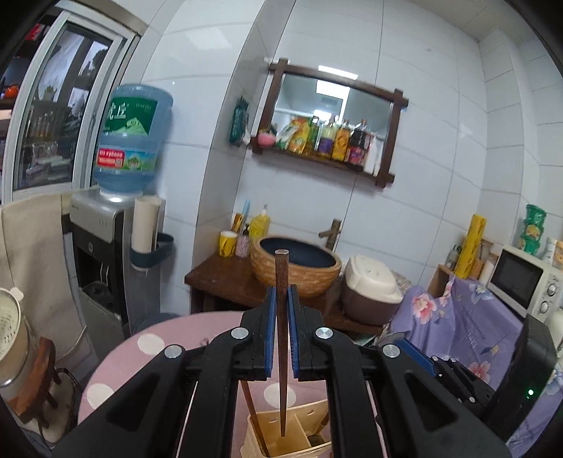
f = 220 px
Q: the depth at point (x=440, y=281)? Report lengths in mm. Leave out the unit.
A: 1038
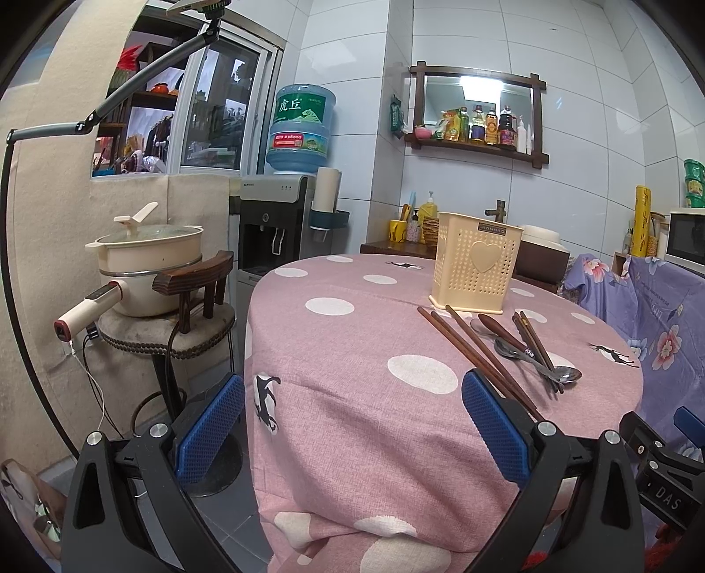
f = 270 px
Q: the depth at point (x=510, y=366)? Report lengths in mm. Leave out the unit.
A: 262
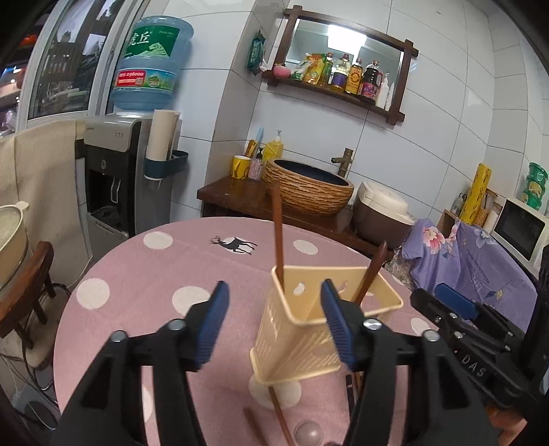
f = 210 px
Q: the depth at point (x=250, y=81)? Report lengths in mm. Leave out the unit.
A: 809
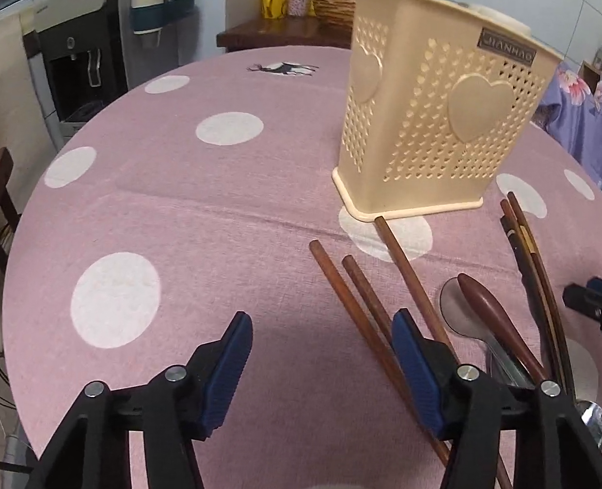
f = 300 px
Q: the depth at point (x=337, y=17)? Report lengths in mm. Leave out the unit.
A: 578
